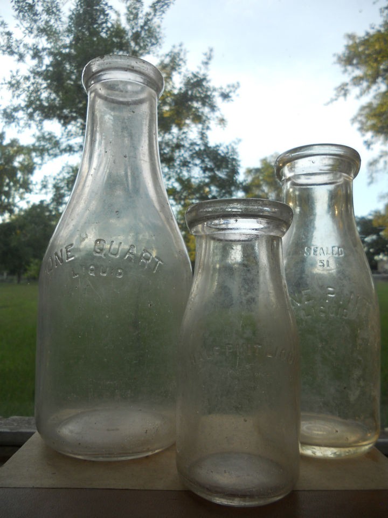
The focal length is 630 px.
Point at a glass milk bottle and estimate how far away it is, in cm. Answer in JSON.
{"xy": [113, 281], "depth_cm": 39.0}
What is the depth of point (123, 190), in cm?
40.3
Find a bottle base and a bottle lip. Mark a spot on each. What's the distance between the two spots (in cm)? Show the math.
Bottle base: at (109, 433), depth ≈ 37.0 cm
Bottle lip: at (238, 211), depth ≈ 33.5 cm
Offset in the image plane ≈ 14.6 cm
Depth offset = 37.0 - 33.5 = 3.5 cm
Total distance = √(offset in the image plane² + depth offset²) = √(14.6² + 3.5²) = 15.0 cm
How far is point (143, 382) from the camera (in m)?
0.383
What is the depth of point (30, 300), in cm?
57.6
